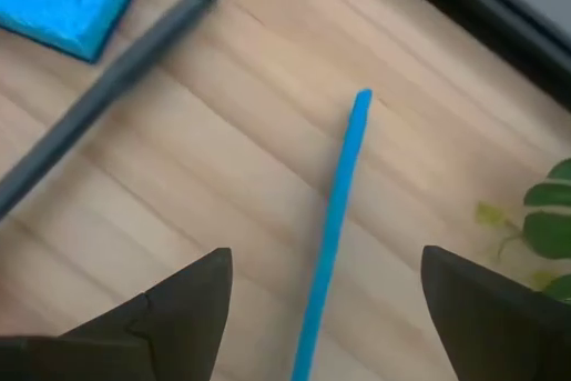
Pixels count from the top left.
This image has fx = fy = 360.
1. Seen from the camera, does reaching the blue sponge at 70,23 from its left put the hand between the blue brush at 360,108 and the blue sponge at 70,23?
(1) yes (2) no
2
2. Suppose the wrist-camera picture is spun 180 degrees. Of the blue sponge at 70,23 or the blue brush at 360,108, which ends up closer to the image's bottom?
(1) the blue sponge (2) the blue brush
1
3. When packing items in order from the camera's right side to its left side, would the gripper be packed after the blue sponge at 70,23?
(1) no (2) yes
1
